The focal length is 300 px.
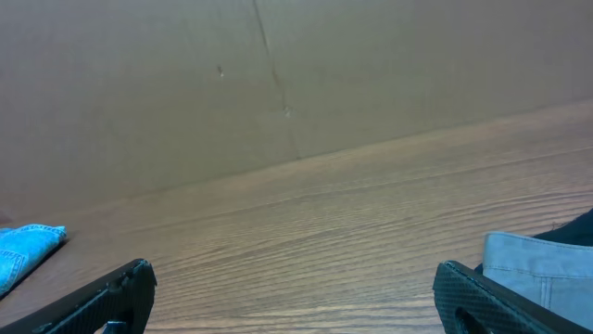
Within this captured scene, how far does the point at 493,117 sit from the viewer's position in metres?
0.567

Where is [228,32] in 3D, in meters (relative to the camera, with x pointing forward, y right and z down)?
(0.544, -0.119, -0.243)

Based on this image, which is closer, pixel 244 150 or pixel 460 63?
pixel 460 63

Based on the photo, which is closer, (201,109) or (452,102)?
(452,102)

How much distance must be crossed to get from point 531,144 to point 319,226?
34.9cm

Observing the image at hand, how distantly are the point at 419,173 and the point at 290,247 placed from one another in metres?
0.233

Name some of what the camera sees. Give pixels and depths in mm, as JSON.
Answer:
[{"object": "brown cardboard wall", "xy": [279, 74], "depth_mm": 571}, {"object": "grey clothes", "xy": [537, 264], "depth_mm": 255}]

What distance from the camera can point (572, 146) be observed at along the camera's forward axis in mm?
420

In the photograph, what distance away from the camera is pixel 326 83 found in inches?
22.49

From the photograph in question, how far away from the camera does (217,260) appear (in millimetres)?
420

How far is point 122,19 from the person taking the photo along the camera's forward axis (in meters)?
0.547

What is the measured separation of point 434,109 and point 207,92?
17.44 inches

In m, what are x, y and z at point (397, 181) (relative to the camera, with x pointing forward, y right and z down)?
(0.468, 0.161, 0.024)

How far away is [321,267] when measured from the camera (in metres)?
0.352

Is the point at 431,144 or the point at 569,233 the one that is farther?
the point at 431,144

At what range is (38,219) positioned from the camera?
773mm

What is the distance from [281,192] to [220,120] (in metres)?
0.206

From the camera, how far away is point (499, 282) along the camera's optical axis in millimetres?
253
